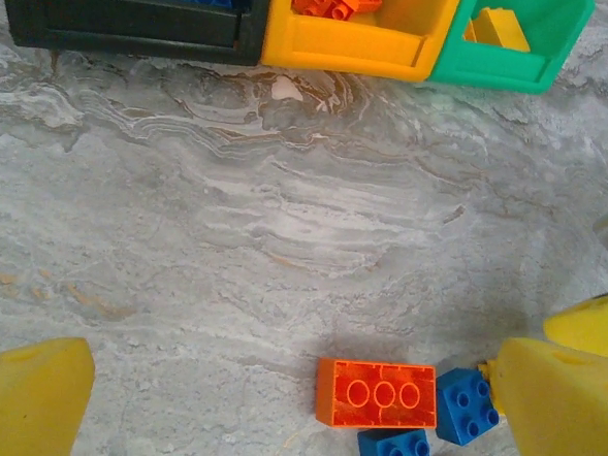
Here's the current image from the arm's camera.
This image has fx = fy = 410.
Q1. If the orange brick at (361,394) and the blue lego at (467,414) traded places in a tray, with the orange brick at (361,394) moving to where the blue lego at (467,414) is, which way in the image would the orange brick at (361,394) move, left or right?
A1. Right

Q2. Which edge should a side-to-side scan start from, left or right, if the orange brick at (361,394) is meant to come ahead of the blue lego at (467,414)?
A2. Left

